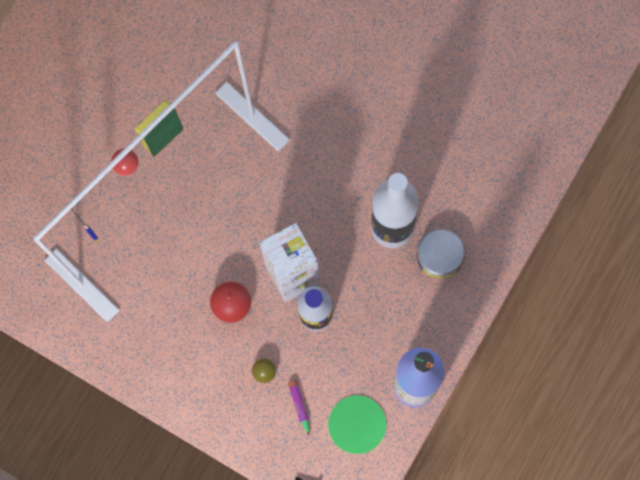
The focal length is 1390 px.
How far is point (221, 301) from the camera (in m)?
2.376
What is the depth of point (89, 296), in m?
2.437
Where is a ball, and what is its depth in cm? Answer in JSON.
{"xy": [126, 163], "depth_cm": 213.2}
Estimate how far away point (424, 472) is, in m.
3.002
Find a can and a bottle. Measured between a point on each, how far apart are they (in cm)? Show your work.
Can: pixel (441, 253), depth ≈ 241.7 cm
Bottle: pixel (394, 211), depth ≈ 225.1 cm
Gap across the image ≈ 11.5 cm
Depth gap = 241.7 - 225.1 = 16.6 cm
Distance = √(gap across the image² + depth gap²) = √(11.5² + 16.6²) = 20.2 cm
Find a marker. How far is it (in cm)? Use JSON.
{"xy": [299, 405], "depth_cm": 238.1}
